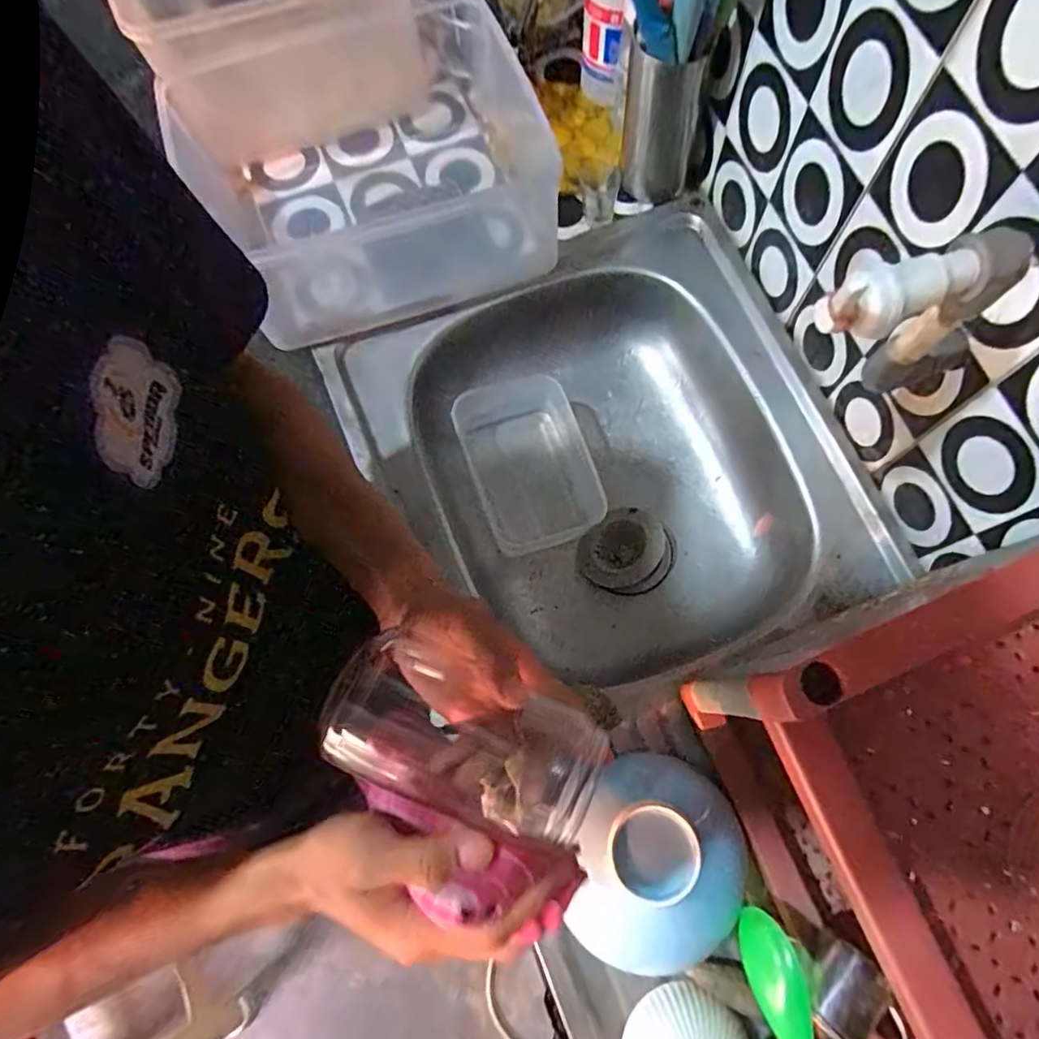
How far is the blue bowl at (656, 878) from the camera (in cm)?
47.0
